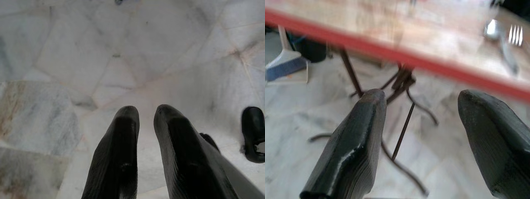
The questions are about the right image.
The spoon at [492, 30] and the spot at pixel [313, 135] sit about 93 centimetres from each other.
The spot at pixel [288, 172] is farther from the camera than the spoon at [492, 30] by 47 centimetres.
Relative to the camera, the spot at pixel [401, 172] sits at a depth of 83 centimetres.
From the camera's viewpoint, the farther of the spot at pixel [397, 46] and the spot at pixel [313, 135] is the spot at pixel [313, 135].
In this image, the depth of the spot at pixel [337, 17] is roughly 20 centimetres.
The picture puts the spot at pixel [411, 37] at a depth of 20 centimetres.
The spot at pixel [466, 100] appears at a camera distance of 9 centimetres.
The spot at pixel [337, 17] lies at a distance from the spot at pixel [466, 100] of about 19 centimetres.
